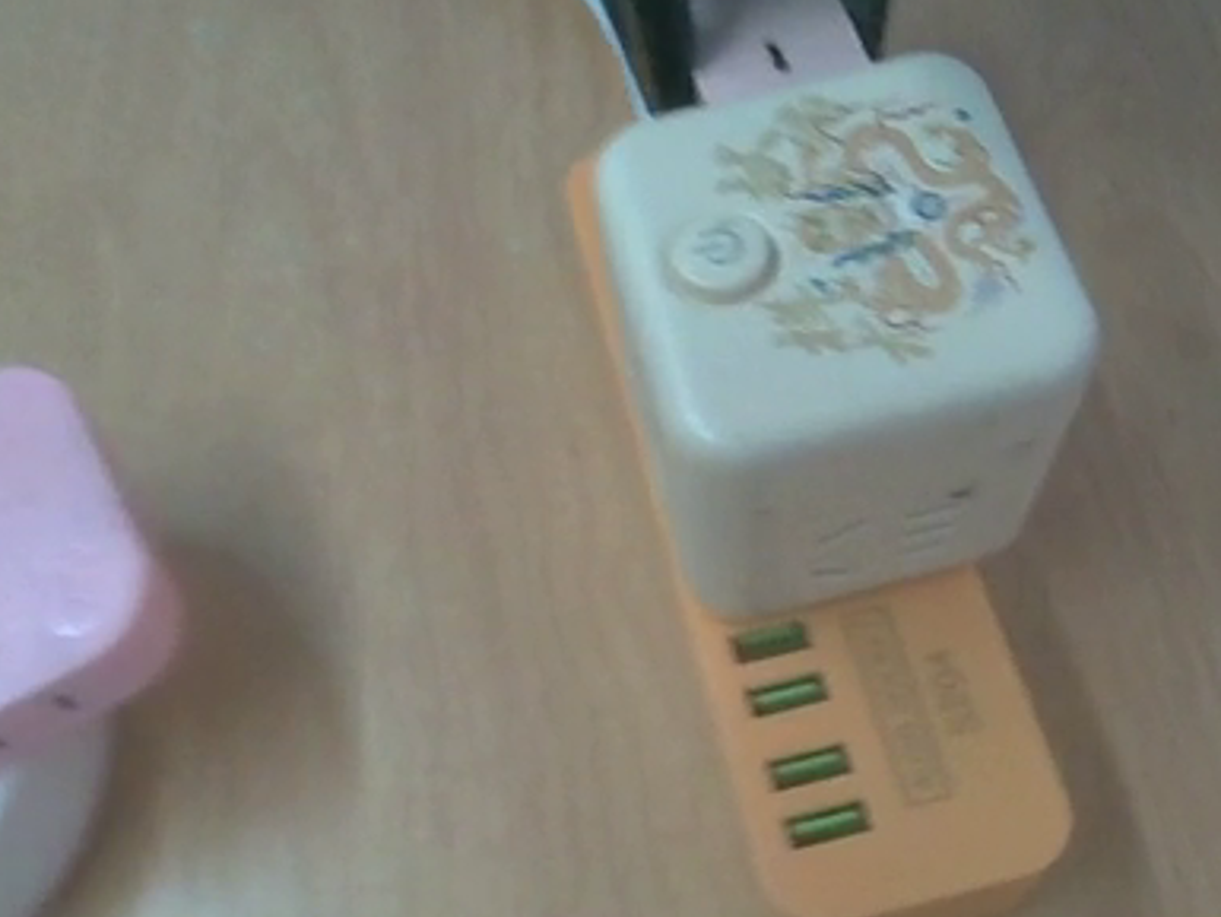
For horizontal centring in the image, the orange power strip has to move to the left.
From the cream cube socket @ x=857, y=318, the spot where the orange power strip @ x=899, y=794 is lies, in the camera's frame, 1 cm right, 6 cm down and 3 cm forward.
